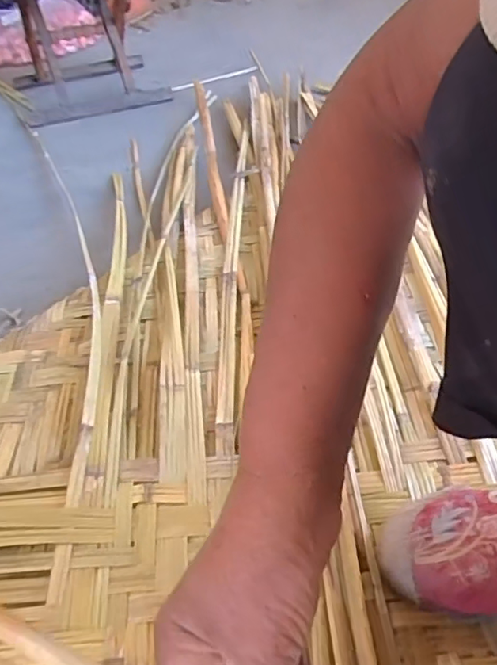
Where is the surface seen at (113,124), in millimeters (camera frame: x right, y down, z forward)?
(-265, -409, 1067)

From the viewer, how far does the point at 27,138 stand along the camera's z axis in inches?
40.43

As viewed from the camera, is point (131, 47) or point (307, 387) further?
point (131, 47)

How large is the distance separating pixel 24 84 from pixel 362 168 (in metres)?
1.122

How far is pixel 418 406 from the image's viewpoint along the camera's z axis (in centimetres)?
54.9

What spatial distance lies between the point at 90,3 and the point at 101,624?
5.210 feet

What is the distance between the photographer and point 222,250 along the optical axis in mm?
737

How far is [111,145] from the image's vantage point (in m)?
1.004

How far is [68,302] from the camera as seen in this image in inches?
26.87

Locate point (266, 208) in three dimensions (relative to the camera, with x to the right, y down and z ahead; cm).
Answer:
(2.5, -17.1, 75.7)

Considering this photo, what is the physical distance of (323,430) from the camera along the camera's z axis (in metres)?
0.252

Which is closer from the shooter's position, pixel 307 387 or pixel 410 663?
pixel 307 387

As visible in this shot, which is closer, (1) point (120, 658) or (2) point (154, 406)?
(1) point (120, 658)

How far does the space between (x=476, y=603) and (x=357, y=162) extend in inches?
12.45

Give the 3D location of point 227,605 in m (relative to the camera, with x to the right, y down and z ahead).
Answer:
(-0.008, 0.107, 0.223)

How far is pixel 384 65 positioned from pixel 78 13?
52.11 inches

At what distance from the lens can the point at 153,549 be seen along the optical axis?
44.8cm

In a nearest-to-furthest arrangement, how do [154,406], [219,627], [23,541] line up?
[219,627] → [23,541] → [154,406]

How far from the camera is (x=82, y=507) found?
18.31 inches

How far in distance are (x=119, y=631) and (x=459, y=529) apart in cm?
26.1

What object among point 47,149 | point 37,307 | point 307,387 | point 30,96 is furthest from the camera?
point 30,96

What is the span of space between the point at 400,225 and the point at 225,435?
0.976 ft

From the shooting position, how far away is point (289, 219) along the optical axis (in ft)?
0.959
